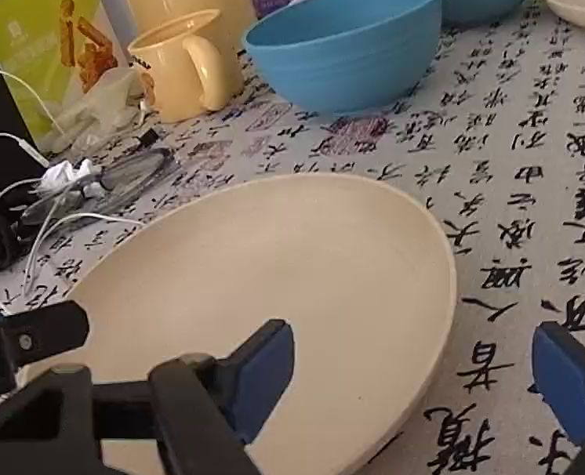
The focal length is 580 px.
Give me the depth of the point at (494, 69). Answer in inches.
About 15.4 in.

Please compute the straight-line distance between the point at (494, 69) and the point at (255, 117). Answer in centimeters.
About 18.7 cm.

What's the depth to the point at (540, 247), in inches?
About 9.2 in.

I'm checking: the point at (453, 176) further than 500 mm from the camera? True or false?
False.

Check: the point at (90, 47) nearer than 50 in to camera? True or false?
True.

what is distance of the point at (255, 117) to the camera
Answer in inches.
About 17.9 in.

